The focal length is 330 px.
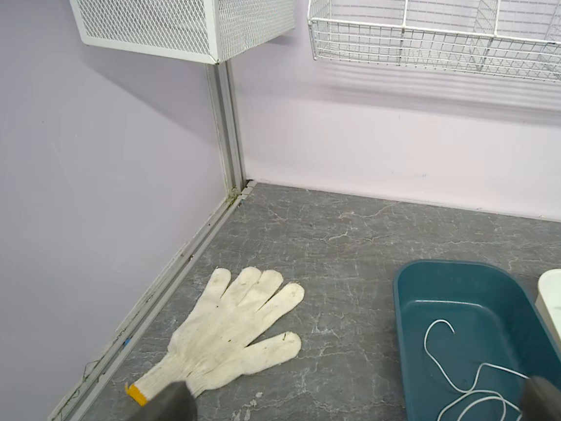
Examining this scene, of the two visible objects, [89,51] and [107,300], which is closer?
[89,51]

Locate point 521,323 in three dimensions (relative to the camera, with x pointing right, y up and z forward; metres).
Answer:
(0.286, -0.126, 0.341)

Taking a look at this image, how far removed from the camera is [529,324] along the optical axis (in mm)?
328

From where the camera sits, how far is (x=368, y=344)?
1.286ft

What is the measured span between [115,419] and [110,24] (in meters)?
0.360

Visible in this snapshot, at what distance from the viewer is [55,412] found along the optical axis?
0.425 m

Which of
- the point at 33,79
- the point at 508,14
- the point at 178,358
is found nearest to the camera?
the point at 33,79

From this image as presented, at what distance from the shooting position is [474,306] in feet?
1.328

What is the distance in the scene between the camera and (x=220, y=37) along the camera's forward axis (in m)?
0.336

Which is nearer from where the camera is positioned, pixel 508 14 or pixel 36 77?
pixel 36 77

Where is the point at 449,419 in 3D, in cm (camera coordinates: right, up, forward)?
(17.3, -20.1, 30.7)

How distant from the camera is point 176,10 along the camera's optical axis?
0.327 m

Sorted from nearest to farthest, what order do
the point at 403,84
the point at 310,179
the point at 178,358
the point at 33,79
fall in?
the point at 33,79 → the point at 178,358 → the point at 403,84 → the point at 310,179

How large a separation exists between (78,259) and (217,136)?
1.090 ft

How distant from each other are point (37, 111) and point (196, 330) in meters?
0.263

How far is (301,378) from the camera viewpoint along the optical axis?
1.218 feet

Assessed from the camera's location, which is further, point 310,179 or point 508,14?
point 310,179

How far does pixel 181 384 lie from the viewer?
0.098 meters

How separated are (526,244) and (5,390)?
0.701 metres

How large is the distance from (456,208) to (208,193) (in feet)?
1.611

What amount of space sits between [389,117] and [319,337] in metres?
0.401

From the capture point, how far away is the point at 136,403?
377 mm

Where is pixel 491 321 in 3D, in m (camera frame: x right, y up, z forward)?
(0.277, -0.137, 0.385)
